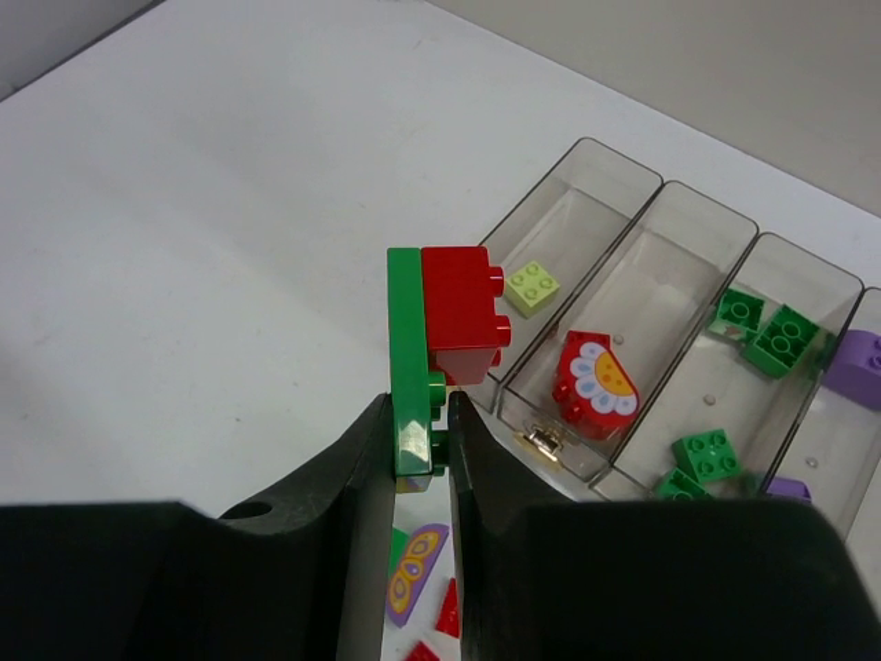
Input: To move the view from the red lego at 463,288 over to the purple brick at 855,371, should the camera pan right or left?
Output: right
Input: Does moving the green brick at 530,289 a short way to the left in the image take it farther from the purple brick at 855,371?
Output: yes
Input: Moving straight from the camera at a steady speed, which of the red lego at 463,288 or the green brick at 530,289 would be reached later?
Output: the green brick
